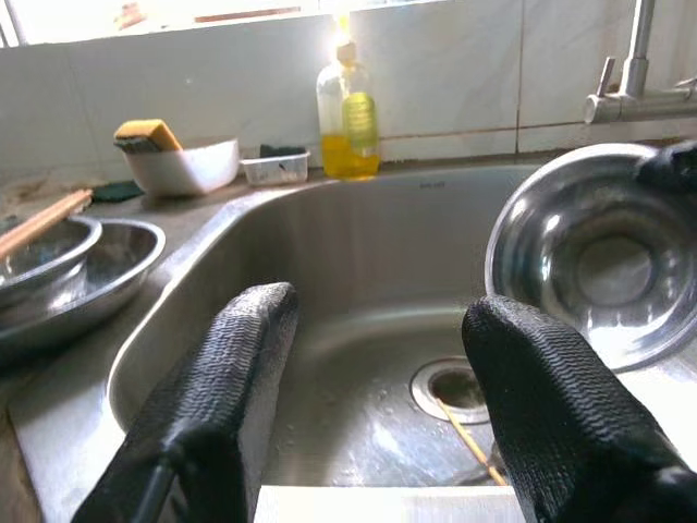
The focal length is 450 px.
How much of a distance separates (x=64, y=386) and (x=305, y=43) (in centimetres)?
46.2

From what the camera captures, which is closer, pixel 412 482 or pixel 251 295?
pixel 251 295

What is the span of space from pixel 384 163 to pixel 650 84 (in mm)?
334

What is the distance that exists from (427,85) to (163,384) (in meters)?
0.537

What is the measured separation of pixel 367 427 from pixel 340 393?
0.054m

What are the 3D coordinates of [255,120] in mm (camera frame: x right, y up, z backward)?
(-119, 176, -550)

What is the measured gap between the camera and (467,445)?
1.274ft

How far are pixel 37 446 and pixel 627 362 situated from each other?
235 millimetres

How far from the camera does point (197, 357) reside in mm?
65

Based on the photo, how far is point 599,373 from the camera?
6.5 cm

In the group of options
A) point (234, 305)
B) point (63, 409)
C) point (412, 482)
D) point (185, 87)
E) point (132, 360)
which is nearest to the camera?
point (234, 305)

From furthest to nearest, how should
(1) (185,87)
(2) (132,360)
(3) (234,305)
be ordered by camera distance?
1. (1) (185,87)
2. (2) (132,360)
3. (3) (234,305)

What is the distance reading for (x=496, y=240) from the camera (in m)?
0.227

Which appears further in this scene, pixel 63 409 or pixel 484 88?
pixel 484 88

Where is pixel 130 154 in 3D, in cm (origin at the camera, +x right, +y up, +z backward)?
(-23.4, 11.3, -46.6)

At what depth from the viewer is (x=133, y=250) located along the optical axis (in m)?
0.281

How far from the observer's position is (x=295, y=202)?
47.9 cm

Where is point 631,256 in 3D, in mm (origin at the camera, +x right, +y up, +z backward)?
(132, 2, -208)

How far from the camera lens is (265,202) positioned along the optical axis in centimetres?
44.5

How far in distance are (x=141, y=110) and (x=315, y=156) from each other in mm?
226

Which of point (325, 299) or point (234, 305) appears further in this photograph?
point (325, 299)

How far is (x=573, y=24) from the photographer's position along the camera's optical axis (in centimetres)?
50.8

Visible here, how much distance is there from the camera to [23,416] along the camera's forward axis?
167 mm
